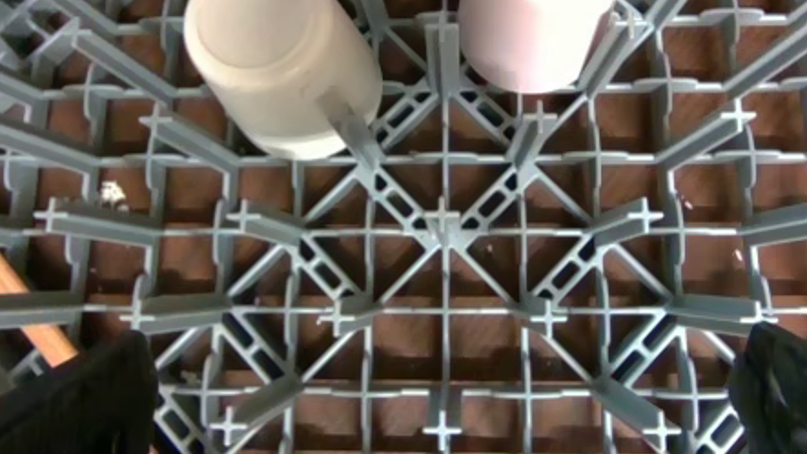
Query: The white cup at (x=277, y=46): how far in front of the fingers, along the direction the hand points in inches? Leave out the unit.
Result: 5.7
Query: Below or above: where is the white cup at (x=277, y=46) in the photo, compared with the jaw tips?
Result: above
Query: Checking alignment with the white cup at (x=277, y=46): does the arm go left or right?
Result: left
